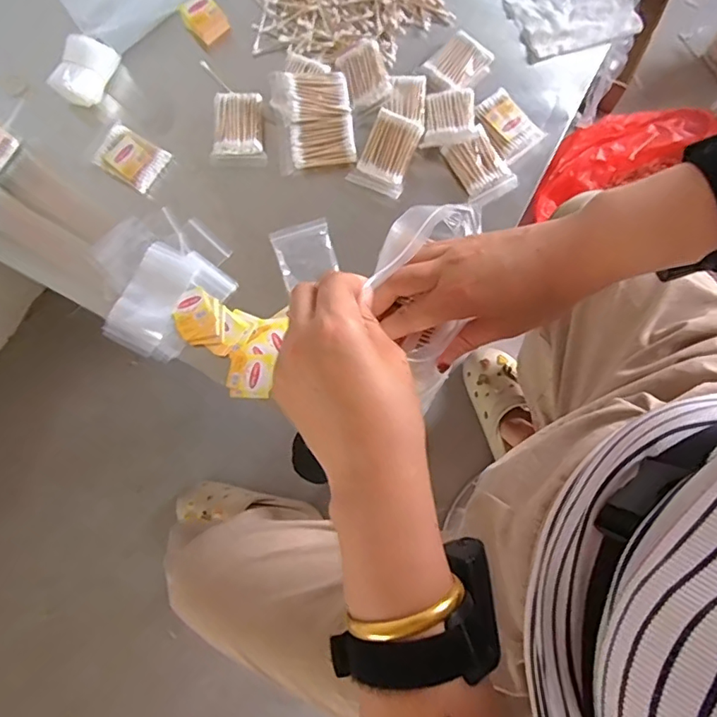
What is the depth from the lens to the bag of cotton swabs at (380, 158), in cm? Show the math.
Edge pixels: (402, 115), (371, 190)
Physical span across the view ~ 9.4 cm
Apparent span = sqrt((402 - 371)**2 + (190 - 115)**2) = 81 px
Focal length ~ 520 px
Depth = focal length * physical span / apparent span = 520 * 9.4 / 81 = 60.3 cm
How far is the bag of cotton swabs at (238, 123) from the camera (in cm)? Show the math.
Edge pixels: (238, 93), (238, 161)
Physical span across the view ~ 8.3 cm
Apparent span = 161 - 93 = 68 px
Depth = focal length * physical span / apparent span = 520 * 8.3 / 68 = 63.5 cm
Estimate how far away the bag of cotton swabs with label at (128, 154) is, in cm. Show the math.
Edge pixels: (103, 141), (160, 176)
Physical span across the view ~ 8.1 cm
Apparent span = sqrt((160 - 103)**2 + (176 - 141)**2) = 67 px
Depth = focal length * physical span / apparent span = 520 * 8.1 / 67 = 62.9 cm
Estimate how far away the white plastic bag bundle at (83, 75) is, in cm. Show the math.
Edge pixels: (98, 41), (68, 101)
Physical span across the view ~ 8.2 cm
Apparent span = sqrt((98 - 68)**2 + (101 - 41)**2) = 67 px
Depth = focal length * physical span / apparent span = 520 * 8.2 / 67 = 63.6 cm
